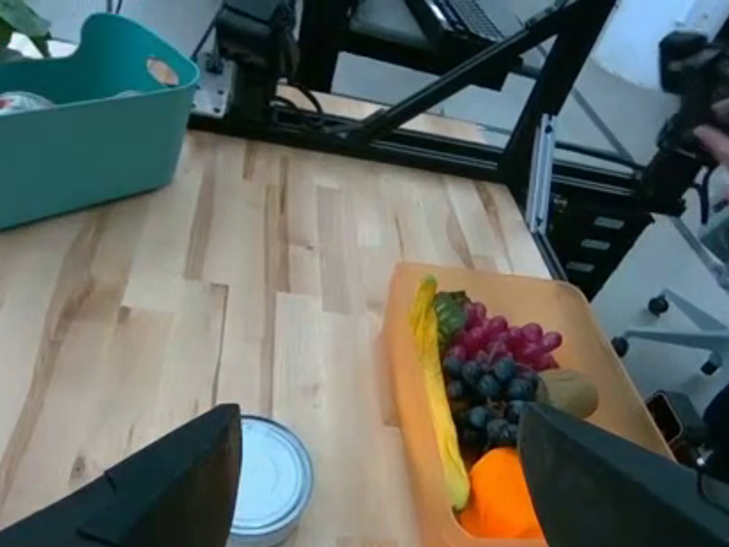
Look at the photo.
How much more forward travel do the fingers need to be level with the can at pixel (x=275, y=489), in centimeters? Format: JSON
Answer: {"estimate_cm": 20.6}
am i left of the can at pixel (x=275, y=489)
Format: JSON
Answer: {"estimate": false}
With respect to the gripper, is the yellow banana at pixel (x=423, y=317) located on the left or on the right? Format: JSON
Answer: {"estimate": "right"}
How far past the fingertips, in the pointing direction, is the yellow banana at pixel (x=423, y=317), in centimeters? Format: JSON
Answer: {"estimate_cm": 33.4}
